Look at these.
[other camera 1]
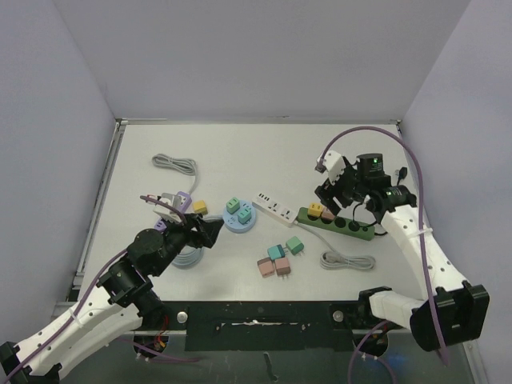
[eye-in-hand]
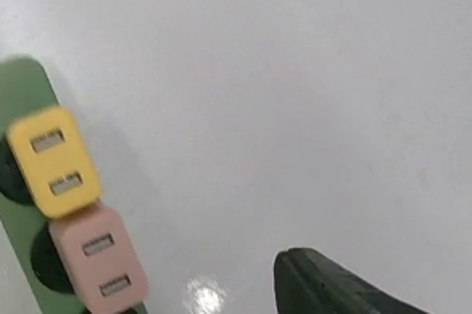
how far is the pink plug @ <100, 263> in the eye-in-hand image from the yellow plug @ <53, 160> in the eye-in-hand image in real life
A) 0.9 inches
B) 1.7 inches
B) 1.7 inches
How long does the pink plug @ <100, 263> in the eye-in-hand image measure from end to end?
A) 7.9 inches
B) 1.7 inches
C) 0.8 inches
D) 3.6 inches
B) 1.7 inches
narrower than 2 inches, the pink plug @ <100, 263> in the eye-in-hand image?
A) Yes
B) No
A) Yes
